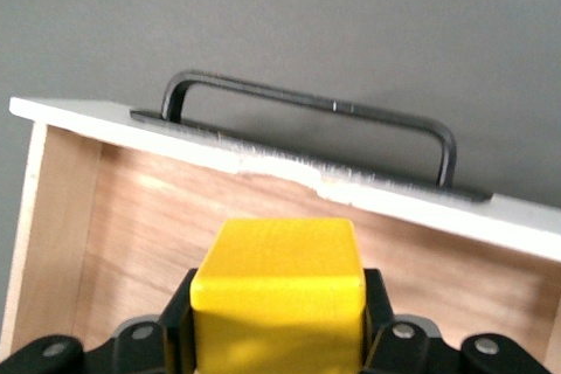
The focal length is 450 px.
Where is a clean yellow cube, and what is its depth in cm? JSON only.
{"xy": [276, 291], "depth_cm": 12.7}
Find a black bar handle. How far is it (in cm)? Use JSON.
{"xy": [180, 83], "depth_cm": 25.2}
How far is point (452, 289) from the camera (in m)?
0.254
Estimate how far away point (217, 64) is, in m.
0.397
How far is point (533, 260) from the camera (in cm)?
24.4
